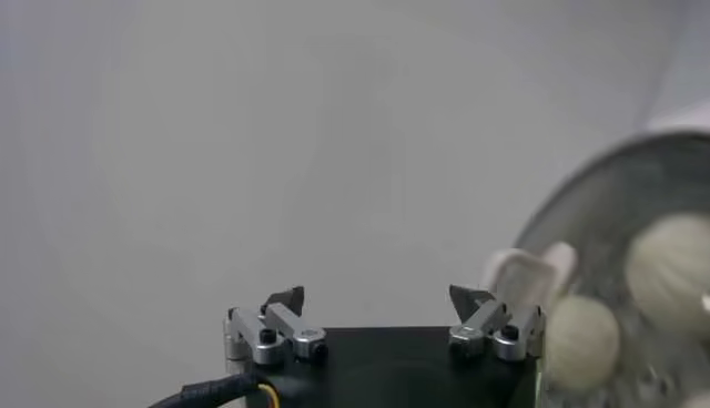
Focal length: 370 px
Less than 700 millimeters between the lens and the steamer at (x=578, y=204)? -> yes
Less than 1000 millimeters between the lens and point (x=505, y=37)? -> yes
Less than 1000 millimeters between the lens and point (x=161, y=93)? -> yes
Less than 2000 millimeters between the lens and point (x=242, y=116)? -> yes
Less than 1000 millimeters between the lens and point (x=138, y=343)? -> yes
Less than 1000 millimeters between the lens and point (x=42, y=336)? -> yes
